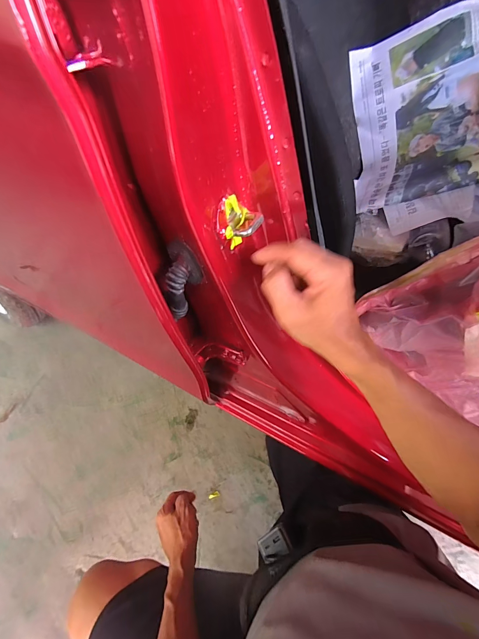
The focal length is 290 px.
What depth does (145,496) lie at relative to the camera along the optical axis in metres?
0.804

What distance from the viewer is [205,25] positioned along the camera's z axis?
0.208 m

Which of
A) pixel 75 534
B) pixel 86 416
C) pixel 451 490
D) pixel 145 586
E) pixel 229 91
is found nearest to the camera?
pixel 229 91

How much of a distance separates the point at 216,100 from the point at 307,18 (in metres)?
0.338

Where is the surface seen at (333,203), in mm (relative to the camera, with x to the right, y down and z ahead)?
(128, -158, 401)

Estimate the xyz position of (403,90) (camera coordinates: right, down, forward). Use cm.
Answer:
(26.5, -36.9, 47.4)

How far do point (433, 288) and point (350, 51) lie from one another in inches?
16.49

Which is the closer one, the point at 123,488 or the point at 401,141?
the point at 401,141

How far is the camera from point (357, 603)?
0.277m

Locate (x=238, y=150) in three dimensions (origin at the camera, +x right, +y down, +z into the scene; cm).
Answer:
(-0.1, -16.3, 28.5)

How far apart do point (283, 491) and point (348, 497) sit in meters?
0.161

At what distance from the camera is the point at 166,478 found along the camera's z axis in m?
0.829

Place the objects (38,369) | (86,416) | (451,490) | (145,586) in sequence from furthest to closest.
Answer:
1. (38,369)
2. (86,416)
3. (145,586)
4. (451,490)

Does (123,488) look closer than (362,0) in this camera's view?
No

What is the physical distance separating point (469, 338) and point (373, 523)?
1.090 ft

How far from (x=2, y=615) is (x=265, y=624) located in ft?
2.444

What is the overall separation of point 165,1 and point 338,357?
30.7 cm

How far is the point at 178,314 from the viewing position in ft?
1.241

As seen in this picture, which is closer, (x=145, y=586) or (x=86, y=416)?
(x=145, y=586)

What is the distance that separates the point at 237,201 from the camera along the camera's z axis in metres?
0.303

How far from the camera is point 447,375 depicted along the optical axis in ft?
1.307

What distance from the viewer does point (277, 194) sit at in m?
0.306

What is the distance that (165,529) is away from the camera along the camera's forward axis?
0.527m
